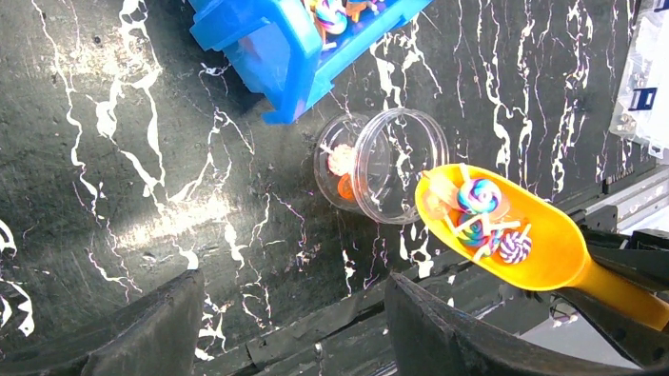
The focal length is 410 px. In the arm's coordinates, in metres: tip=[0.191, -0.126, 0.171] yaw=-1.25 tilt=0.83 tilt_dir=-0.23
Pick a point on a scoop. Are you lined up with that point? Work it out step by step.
Scoop: pixel (560, 265)
Spot straight below the gripper: (180, 217)
Offset right in the image ≈ 0.220 m
Offset up in the image ≈ -0.030 m
Image right, in the arm's axes = (cos(yaw), sin(yaw)) = (cos(-1.25), sin(-1.25)) = (0.315, -0.949)
Image up, in the arm's axes = (-sin(yaw), cos(yaw)) = (0.949, 0.315)
Move = offset right × image right + offset up × image up = 0.220 × (0.315, -0.949) + (-0.030) × (0.949, 0.315) = (0.041, -0.218) m
Target = tip + move = (0.191, -0.126) + (0.041, -0.218) = (0.232, -0.344) m
Length of the move = √(0.041² + (-0.218)²) = 0.222 m
Lined up (within 0.02 m)? 0.222 ≥ 0.02, so no
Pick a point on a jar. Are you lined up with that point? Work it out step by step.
Jar: pixel (378, 149)
Spot straight below the gripper: (180, 217)
Offset right in the image ≈ 0.126 m
Offset up in the image ≈ 0.046 m
Image right, in the arm's axes = (cos(yaw), sin(yaw)) = (cos(-1.25), sin(-1.25)) = (0.315, -0.949)
Image up, in the arm's axes = (-sin(yaw), cos(yaw)) = (0.949, 0.315)
Move = offset right × image right + offset up × image up = 0.126 × (0.315, -0.949) + 0.046 × (0.949, 0.315) = (0.083, -0.105) m
Target = tip + move = (0.191, -0.126) + (0.083, -0.105) = (0.274, -0.231) m
Length of the move = √(0.083² + (-0.105)²) = 0.134 m
Lined up (within 0.02 m)? 0.134 ≥ 0.02, so no
